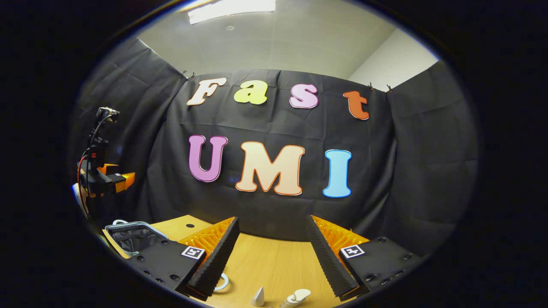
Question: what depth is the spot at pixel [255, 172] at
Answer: It's about 0.757 metres away.

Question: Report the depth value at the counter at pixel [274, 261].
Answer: 0.459 metres, roughly.

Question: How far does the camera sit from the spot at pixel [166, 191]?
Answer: I'd say 0.743 metres.

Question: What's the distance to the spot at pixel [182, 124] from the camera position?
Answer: Maybe 0.820 metres.

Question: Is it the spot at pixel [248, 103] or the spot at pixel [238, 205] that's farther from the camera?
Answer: The spot at pixel [248, 103], by depth.

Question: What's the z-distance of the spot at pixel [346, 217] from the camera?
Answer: It's roughly 0.676 metres from the lens.

